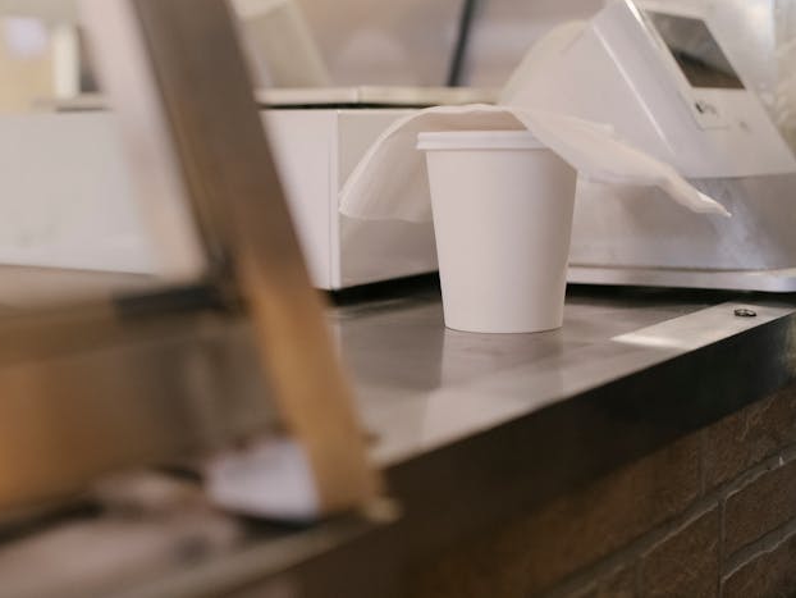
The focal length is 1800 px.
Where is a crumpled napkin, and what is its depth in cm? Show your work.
Location: (562, 135)
Edge pixels: (358, 165), (719, 204)
Apparent size = √((719 − 358)² + (204 − 165)²) = 363 px
Actual size ≈ 21.8 cm
Depth = focal length × actual size / apparent size = 1800 × 21.8 / 363 = 108.1 cm
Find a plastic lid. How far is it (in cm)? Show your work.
Location: (477, 140)
Edge pixels: (417, 140), (541, 142)
Apparent size = √((541 − 417)² + (142 − 140)²) = 124 px
Actual size ≈ 7.2 cm
Depth = focal length × actual size / apparent size = 1800 × 7.2 / 124 = 104.5 cm
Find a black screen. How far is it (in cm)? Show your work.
Location: (695, 51)
Edge pixels: (655, 12), (731, 87)
Apparent size = √((731 − 655)² + (87 − 12)²) = 107 px
Actual size ≈ 7.5 cm
Depth = focal length × actual size / apparent size = 1800 × 7.5 / 107 = 126.2 cm
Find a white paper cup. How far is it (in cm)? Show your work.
Location: (501, 228)
Edge pixels: (485, 131), (516, 331)
Apparent size = √((516 − 485)² + (331 − 131)²) = 202 px
Actual size ≈ 11.8 cm
Depth = focal length × actual size / apparent size = 1800 × 11.8 / 202 = 105.1 cm
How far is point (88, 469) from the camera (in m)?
0.711
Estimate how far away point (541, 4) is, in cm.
169.3
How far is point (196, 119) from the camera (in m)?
0.744
